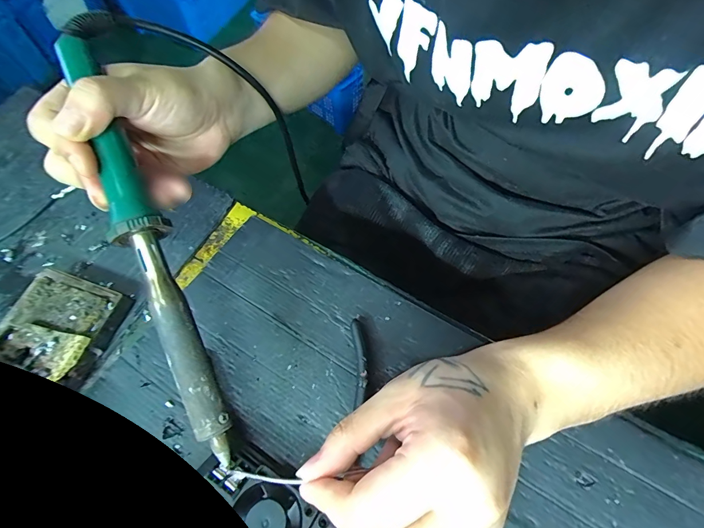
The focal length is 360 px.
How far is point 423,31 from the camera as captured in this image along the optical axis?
24.8 cm

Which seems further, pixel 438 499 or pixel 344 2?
pixel 344 2

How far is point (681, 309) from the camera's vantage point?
0.22 metres

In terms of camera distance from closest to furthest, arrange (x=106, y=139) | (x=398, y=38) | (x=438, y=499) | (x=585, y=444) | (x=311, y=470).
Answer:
1. (x=438, y=499)
2. (x=311, y=470)
3. (x=106, y=139)
4. (x=585, y=444)
5. (x=398, y=38)

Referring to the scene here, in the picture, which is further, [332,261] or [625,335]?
[332,261]

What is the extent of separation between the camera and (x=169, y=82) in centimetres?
23.0

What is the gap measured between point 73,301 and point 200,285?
0.09 meters

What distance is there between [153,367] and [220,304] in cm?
6.3

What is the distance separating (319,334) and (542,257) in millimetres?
224

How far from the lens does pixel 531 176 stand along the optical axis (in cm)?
32.5

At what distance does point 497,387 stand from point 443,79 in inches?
8.16

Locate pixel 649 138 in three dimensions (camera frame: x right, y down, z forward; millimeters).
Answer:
(178, -75, 218)

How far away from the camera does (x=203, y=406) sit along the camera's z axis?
0.20 metres

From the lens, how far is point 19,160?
1.096ft

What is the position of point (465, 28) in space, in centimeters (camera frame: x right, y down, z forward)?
(6.6, -13.8, 21.4)

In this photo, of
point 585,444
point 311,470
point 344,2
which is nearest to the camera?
point 311,470

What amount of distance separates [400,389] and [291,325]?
0.356 feet

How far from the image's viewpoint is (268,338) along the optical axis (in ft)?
0.88

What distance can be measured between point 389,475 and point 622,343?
0.511 ft

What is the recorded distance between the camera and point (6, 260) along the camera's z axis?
303mm

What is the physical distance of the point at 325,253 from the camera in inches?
11.76

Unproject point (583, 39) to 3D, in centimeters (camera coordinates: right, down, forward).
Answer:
(12.1, -11.7, 19.1)

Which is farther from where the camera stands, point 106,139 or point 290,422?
point 290,422
